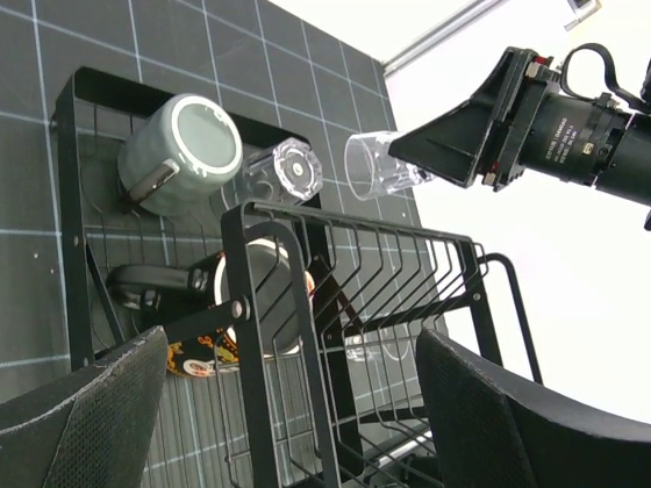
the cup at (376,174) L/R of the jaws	right
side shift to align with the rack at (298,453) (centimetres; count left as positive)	-0.1
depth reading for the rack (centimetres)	52.6
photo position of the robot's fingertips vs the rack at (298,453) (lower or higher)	higher
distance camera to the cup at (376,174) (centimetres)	40.7
